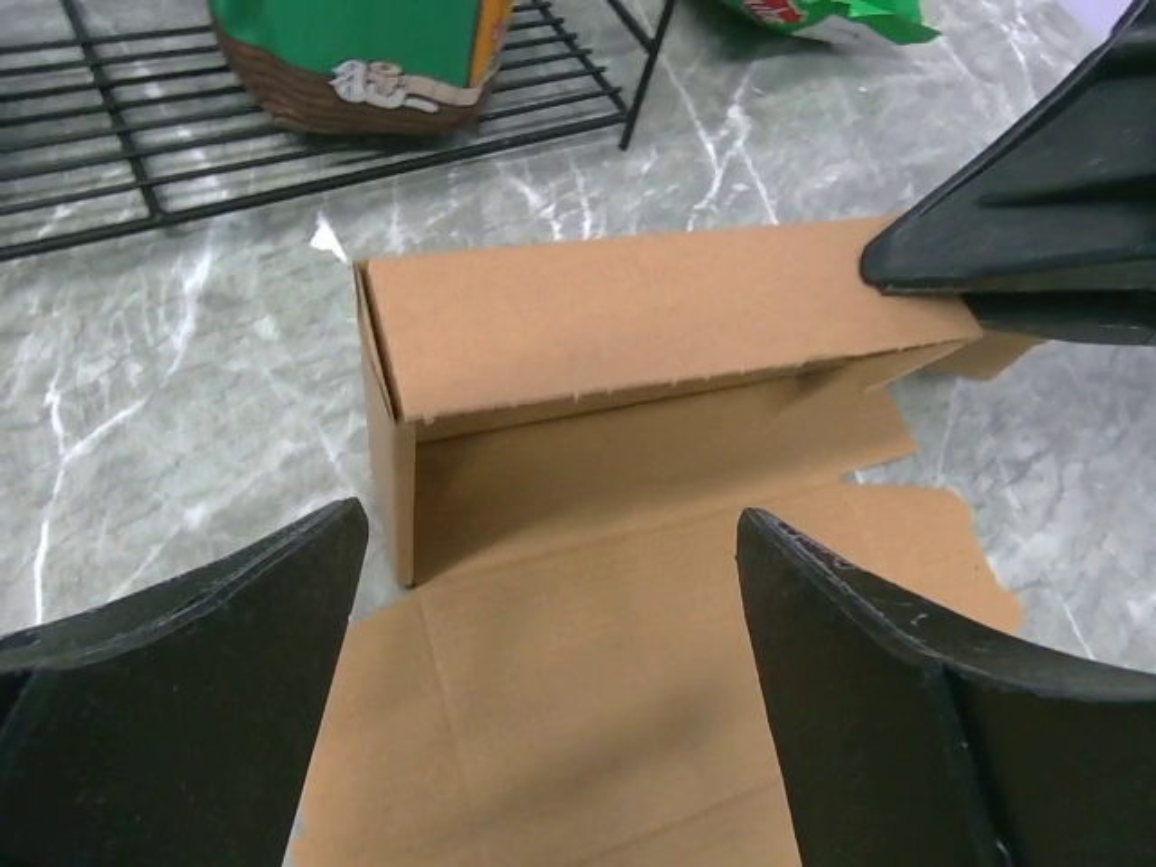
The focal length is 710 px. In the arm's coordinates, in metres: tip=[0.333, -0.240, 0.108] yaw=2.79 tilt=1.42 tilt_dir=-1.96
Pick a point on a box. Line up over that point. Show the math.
Box: at (689, 378)
Spot straight below the gripper: (490, 635)
Gap right in the picture: about 0.034 m
Gap up in the picture: about 0.042 m
Picture right, in the arm's axes = (cos(yaw), sin(yaw)) = (cos(2.79), sin(2.79)) = (-0.939, 0.344)
Picture up, in the arm's axes = (-sin(yaw), cos(yaw)) = (-0.344, -0.939)
Move = gap right * picture right + gap up * picture up = 0.034 * (-0.939, 0.344) + 0.042 * (-0.344, -0.939) = (-0.046, -0.028) m
New position = tip + move = (0.333, -0.240) + (-0.046, -0.028) = (0.287, -0.268) m
Length of the move = sqrt((-0.046)^2 + (-0.028)^2) = 0.054 m
Lined up to begin with (within 0.02 m)? 0.054 >= 0.02, so no
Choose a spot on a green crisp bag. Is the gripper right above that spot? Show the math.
Green crisp bag: at (853, 26)
Spot straight below the gripper: (490, 635)
Gap right in the picture: about 0.178 m
Gap up in the picture: about 0.355 m
Picture right, in the arm's axes = (cos(yaw), sin(yaw)) = (cos(2.79), sin(2.79)) = (-0.939, 0.344)
Picture up, in the arm's axes = (-sin(yaw), cos(yaw)) = (-0.344, -0.939)
Move = gap right * picture right + gap up * picture up = 0.178 * (-0.939, 0.344) + 0.355 * (-0.344, -0.939) = (-0.289, -0.272) m
New position = tip + move = (0.333, -0.240) + (-0.289, -0.272) = (0.044, -0.512) m
Length of the move = sqrt((-0.289)^2 + (-0.272)^2) = 0.397 m
Lined up (within 0.02 m)? 0.397 >= 0.02, so no
